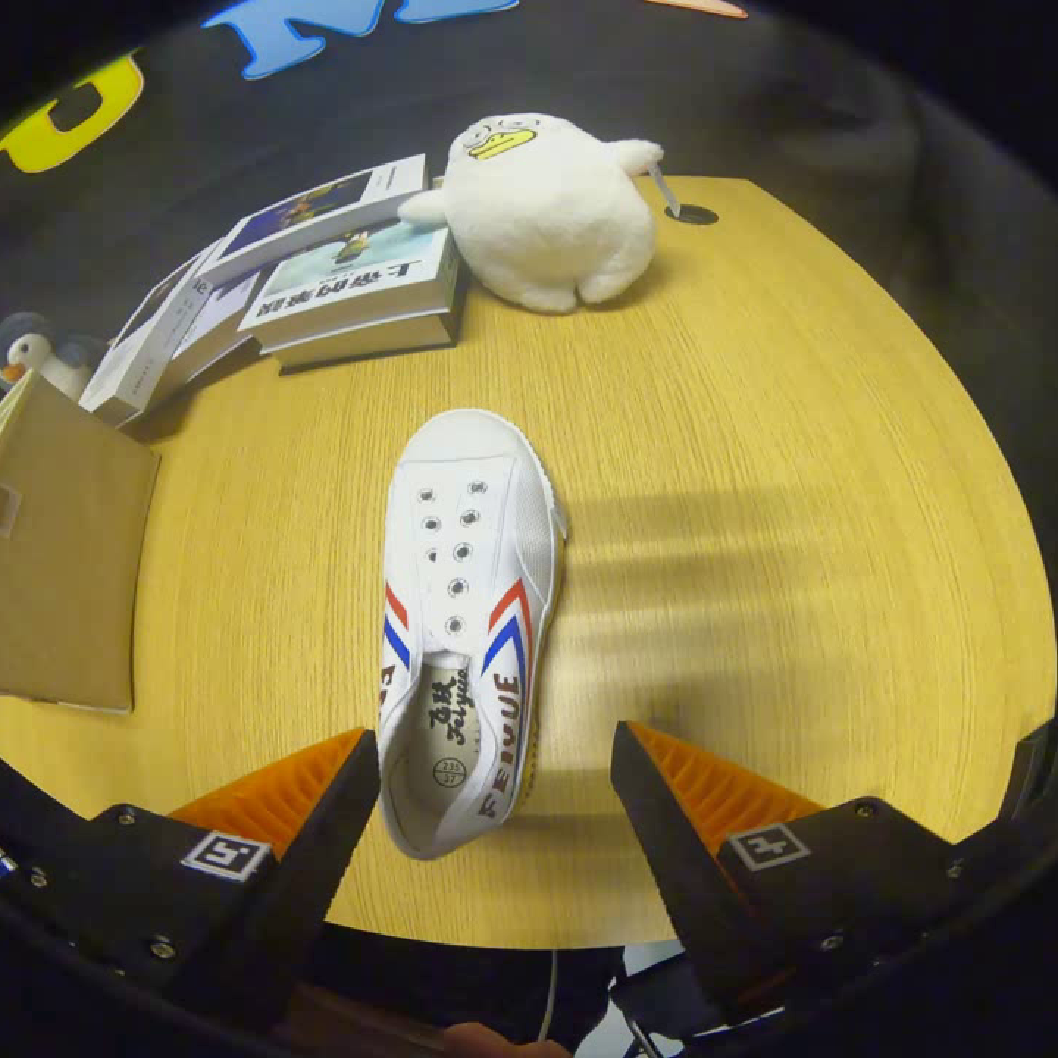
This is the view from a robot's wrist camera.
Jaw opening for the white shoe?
My estimate is 7.0 cm.
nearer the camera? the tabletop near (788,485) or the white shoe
That would be the white shoe.
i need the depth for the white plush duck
It's about 22.8 cm away.
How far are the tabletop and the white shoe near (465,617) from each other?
approx 19.7 cm
